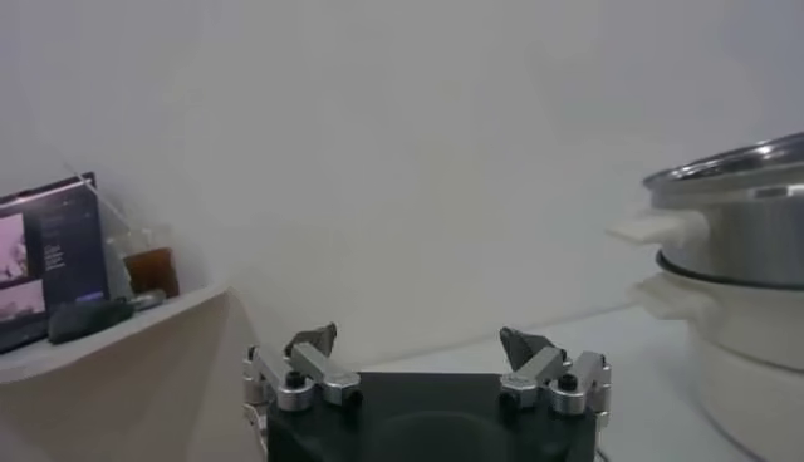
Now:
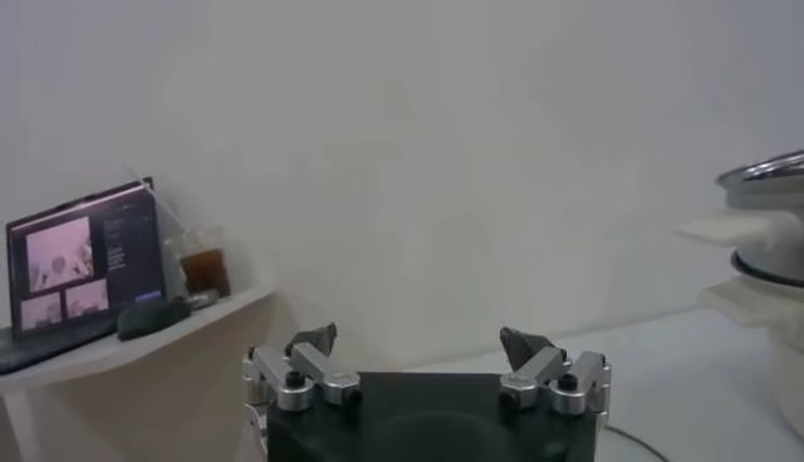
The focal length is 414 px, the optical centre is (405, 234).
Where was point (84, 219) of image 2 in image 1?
[18, 216]
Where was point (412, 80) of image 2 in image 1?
[366, 78]
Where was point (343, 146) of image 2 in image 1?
[296, 143]
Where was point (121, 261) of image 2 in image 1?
[59, 261]
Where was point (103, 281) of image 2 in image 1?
[39, 282]
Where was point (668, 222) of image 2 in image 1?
[611, 221]
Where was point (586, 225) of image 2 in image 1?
[534, 223]
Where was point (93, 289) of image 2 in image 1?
[28, 290]
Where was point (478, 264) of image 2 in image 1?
[431, 261]
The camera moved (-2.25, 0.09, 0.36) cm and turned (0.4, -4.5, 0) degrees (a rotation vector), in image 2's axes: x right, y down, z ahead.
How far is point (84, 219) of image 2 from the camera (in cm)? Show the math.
In image 1: (18, 216)
Lens distortion: small
With the camera's turn undone = (18, 216) rotated by (-0.4, 4.5, 0) degrees = (75, 220)
Shift in x = 75 - 84 = -9 px, too small to triangulate
Depth: about 79.1 cm
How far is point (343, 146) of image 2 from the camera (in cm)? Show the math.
In image 1: (296, 143)
Lens distortion: small
With the camera's turn undone = (296, 143) rotated by (-0.4, 4.5, 0) degrees = (330, 148)
Shift in x = 330 - 343 = -13 px
Pixels from centre = 330 - 405 = -75 px
Depth = (focal length * move right - pixels from centre * move ahead) / shift = (414 * (-2.25) - (-75) * 0.36) / (-13) = (-931.5 - (-27)) / (-13) = -904.5 / (-13) = 69.6 cm
